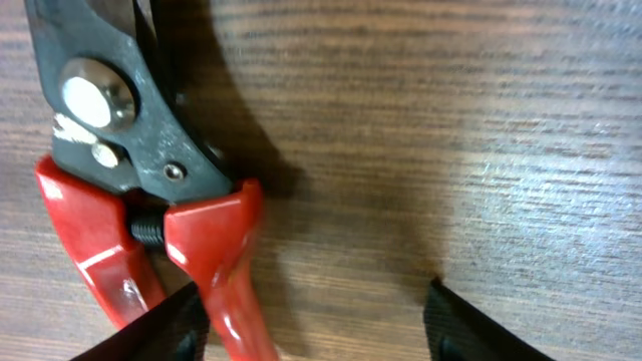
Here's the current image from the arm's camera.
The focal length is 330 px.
Side of the pliers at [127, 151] with respect to the end effector: left or right?

Left

